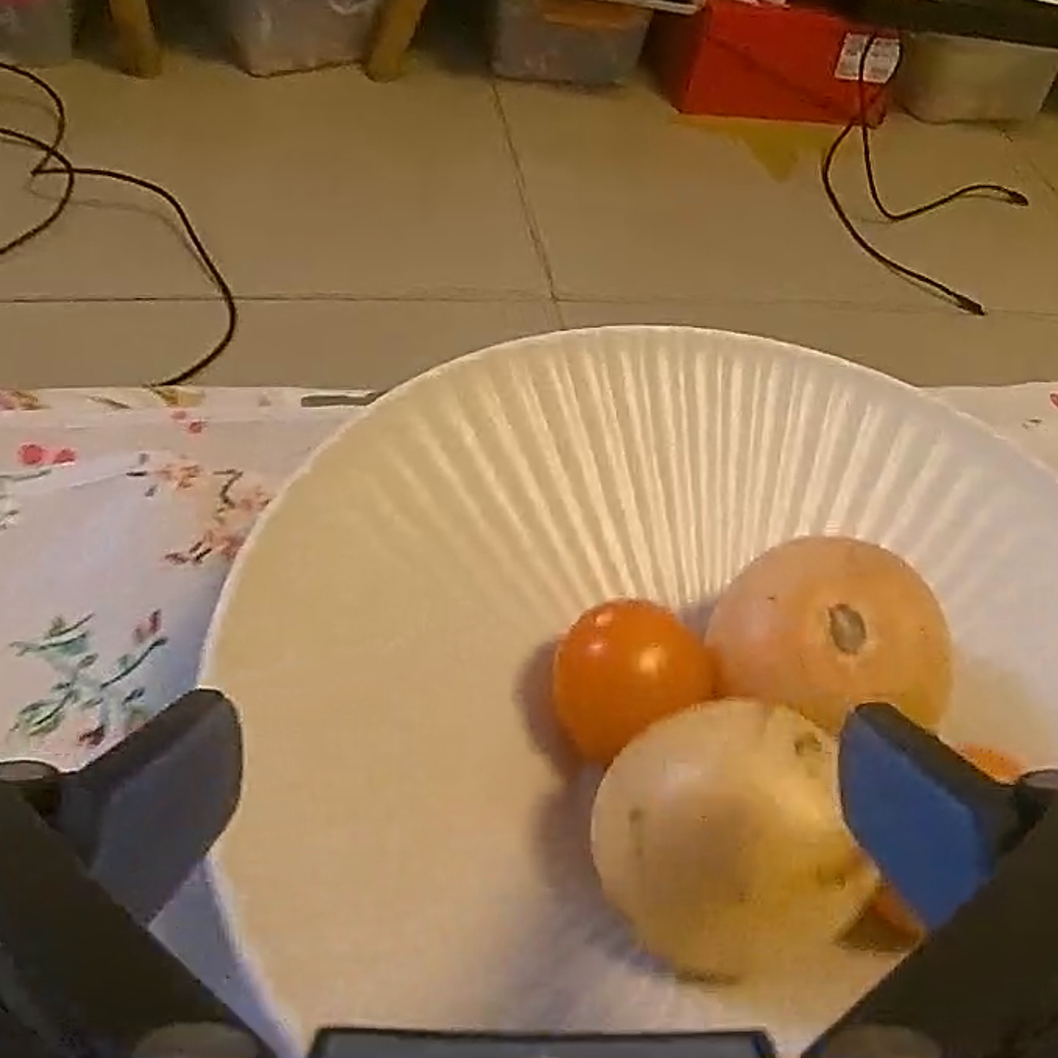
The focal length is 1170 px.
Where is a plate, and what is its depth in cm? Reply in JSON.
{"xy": [398, 869], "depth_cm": 18.5}
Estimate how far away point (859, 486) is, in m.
0.264
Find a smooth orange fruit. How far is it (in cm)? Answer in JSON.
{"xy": [632, 665], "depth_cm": 20.9}
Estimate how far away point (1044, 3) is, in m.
1.045
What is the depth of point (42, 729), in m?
0.213
